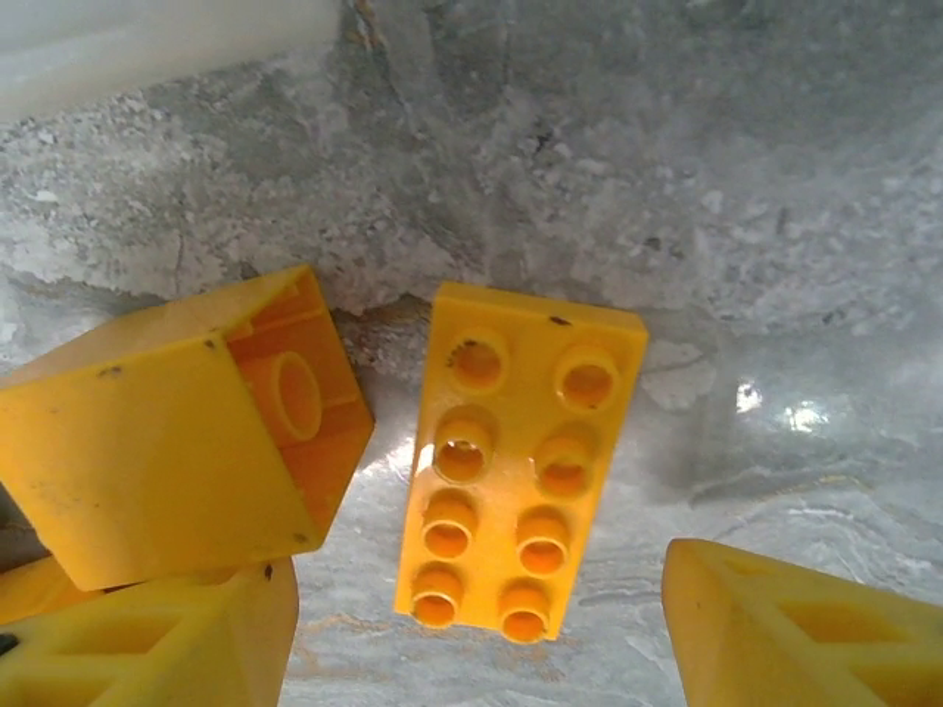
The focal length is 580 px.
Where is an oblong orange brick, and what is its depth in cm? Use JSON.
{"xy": [519, 460], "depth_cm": 9.2}
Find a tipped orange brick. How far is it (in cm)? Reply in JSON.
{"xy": [177, 442], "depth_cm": 7.0}
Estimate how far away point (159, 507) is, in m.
0.07
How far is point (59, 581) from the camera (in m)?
0.11
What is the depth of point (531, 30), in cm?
7.7
